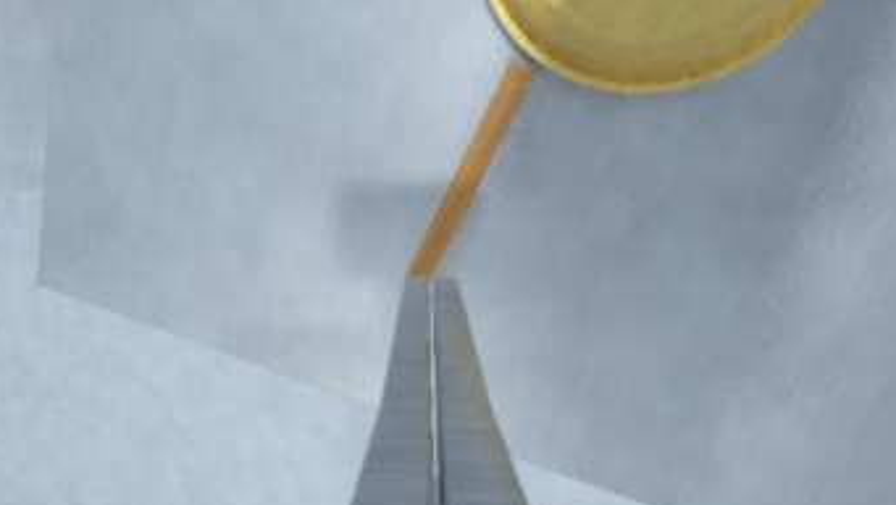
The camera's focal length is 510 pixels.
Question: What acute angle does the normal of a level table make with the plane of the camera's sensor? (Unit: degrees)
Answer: approximately 73°

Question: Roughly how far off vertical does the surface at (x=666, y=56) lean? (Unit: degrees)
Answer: approximately 73°

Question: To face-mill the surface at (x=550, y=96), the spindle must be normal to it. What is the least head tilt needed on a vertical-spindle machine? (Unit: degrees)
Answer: approximately 0°

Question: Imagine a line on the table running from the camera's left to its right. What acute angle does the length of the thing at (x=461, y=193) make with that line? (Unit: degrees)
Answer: approximately 64°

